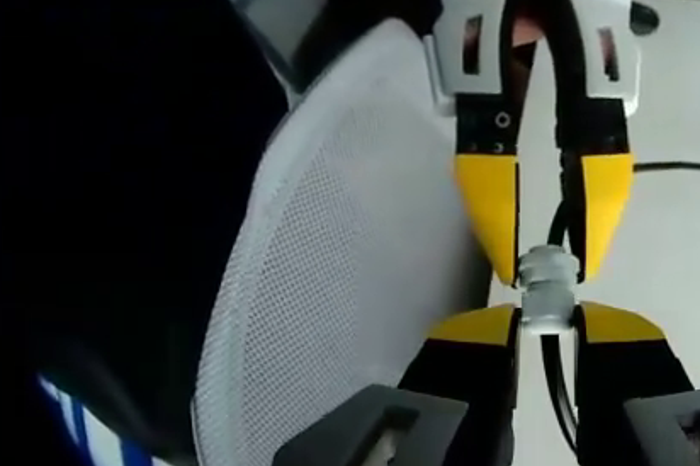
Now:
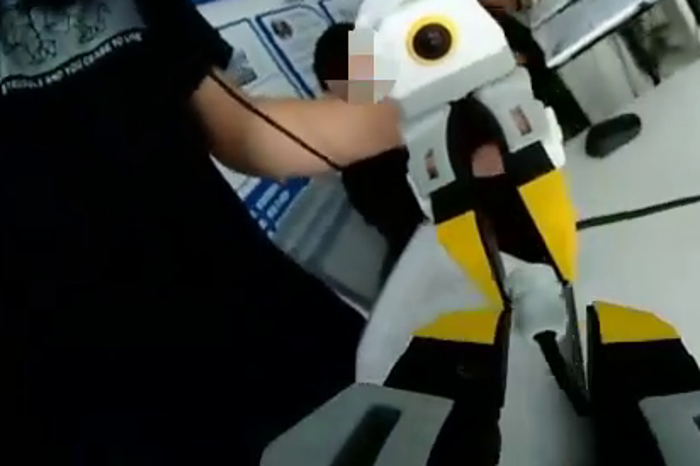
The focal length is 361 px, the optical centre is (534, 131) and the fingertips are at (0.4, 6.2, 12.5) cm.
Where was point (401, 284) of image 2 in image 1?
[342, 82]
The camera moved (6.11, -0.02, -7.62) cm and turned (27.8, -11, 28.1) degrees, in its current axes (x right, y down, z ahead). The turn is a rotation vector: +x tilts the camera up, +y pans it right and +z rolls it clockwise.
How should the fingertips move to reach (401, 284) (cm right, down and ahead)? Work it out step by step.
Match in image 1: (342, 82)
Lens distortion: too large to triangulate
Depth: about 30.7 cm
Right of the camera: about -12.7 cm
Down from the camera: about 14.7 cm
From the fingertips = (right, down, depth) - fingertips = (-12.7, 14.7, 30.7) - (0.4, 6.2, 12.5) = (-13.1, 8.5, 18.2) cm
Between the fingers? no
